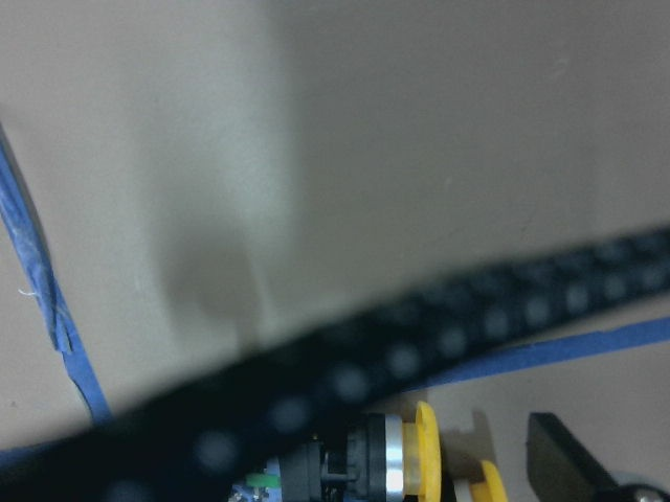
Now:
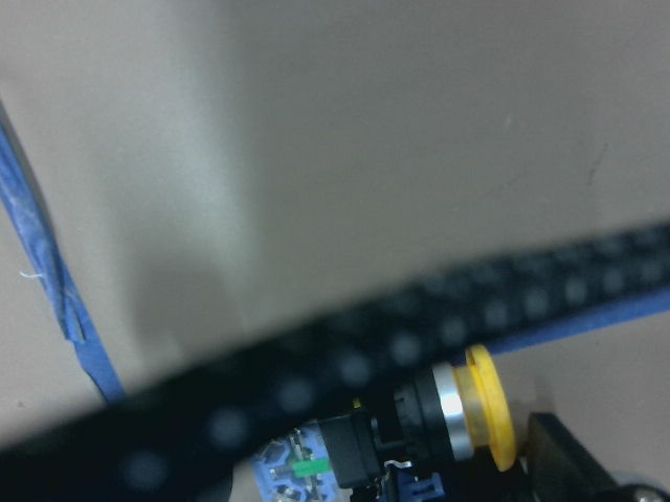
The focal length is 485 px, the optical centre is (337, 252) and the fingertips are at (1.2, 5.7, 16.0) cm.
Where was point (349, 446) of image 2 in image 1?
[300, 471]
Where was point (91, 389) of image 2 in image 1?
[75, 395]
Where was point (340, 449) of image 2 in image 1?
[292, 473]
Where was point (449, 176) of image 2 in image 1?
[396, 226]
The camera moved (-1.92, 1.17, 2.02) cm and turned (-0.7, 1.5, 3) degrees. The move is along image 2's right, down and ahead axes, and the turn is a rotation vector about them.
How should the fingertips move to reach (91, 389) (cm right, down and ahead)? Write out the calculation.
Match in image 1: (75, 395)
Lens distortion: small
Without the rotation = (75, 395) rotated by (0.7, -1.5, -3) degrees = (67, 405)
Parallax in x = 67 − 91 = -24 px
Pixels from centre = 67 − 337 = -270 px
Depth = (focal length × move right − pixels from centre × move ahead) ÷ parallax = (485 × (-1.92) − (-270) × 2.02) ÷ (-24) = (-931.2 − (-545.4)) ÷ (-24) = -385.8 ÷ (-24) = 16.1 cm
Right of the camera = (x − centre x) × depth ÷ focal length = (91 − 337) × 16.1 ÷ 485 = -8.2 cm
Down from the camera = (y − centre y) × depth ÷ focal length = (389 − 252) × 16.1 ÷ 485 = 4.5 cm
From the fingertips = (right, down, depth) − fingertips = (-8.2, 4.5, 16.1) − (1.2, 5.7, 16.0) = (-9.4, -1.2, 0.1) cm
Between the fingers? no
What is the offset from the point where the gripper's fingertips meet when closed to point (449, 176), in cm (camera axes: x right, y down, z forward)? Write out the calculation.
Match in image 1: (396, 226)
Lens distortion: small
Without the rotation = (396, 226) rotated by (0.7, -1.5, -3) degrees = (382, 217)
Parallax in x = 382 − 449 = -67 px
Pixels from centre = 382 − 337 = 45 px
Depth = (focal length × move right − pixels from centre × move ahead) ÷ parallax = (485 × (-1.92) − 45 × 2.02) ÷ (-67) = (-931.2 − 90.9) ÷ (-67) = -1022.1 ÷ (-67) = 15.3 cm
Right of the camera = (x − centre x) × depth ÷ focal length = (449 − 337) × 15.3 ÷ 485 = 3.5 cm
Down from the camera = (y − centre y) × depth ÷ focal length = (176 − 252) × 15.3 ÷ 485 = -2.4 cm
From the fingertips = (right, down, depth) − fingertips = (3.5, -2.4, 15.3) − (1.2, 5.7, 16.0) = (2.3, -8.1, -0.7) cm
Between the fingers? no
